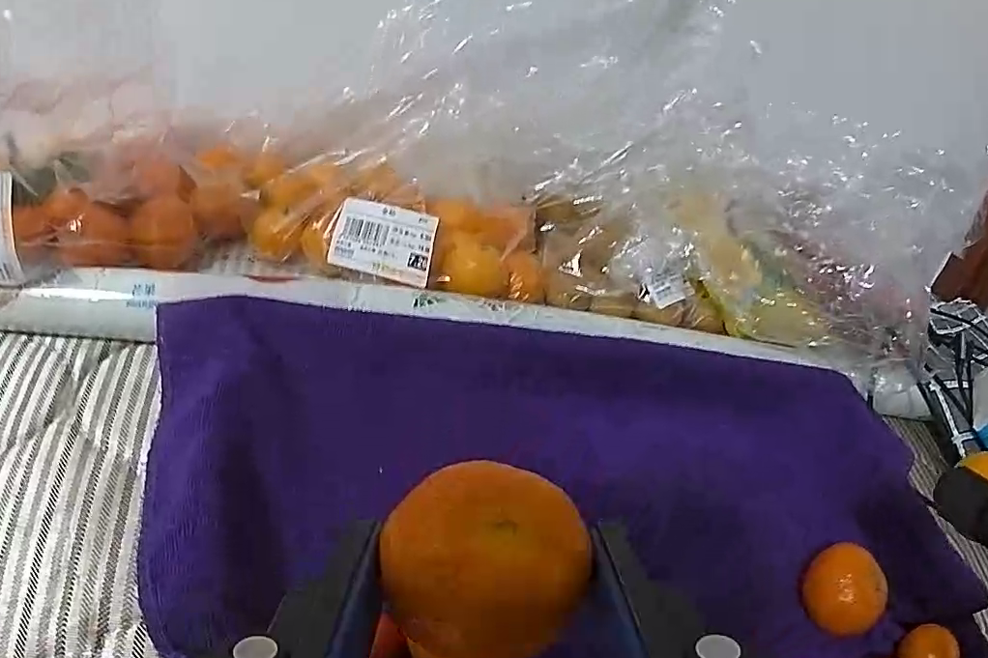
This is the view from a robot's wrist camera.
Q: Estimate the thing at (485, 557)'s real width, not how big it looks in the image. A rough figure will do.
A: 4 cm
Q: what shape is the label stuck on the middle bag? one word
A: Rectangular
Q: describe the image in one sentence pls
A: A gripper holds an orange citrus fruit over a purple towel, with smaller orange fruits to the right and clear plastic bags of fruit lined up behind on a striped cloth.
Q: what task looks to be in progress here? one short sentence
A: A gripper is picking up or moving an orange citrus fruit.
